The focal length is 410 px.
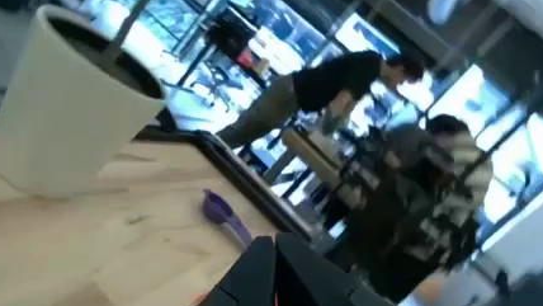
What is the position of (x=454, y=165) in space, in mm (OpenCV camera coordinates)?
(293, 22, 688)

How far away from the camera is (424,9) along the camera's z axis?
4187mm

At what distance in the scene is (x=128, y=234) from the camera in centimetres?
42.7

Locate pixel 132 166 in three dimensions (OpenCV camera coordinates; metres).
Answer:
(-0.199, 0.020, 0.573)

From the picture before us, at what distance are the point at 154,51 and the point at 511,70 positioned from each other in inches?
138.92

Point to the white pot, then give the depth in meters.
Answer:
[74, 100], 0.325 meters

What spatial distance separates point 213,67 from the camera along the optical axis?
4384 mm

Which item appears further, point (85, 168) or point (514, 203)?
point (514, 203)

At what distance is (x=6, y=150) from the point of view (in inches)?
13.43

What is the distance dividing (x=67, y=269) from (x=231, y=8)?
4508mm

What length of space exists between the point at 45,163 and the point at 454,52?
432.9cm

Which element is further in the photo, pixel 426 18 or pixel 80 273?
pixel 426 18

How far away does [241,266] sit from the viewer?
83mm

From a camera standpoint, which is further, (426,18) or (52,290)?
(426,18)

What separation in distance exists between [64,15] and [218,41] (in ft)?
13.191

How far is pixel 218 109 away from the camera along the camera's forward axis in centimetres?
438.0

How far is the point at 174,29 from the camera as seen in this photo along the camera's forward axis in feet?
14.970

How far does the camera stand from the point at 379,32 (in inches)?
167.22
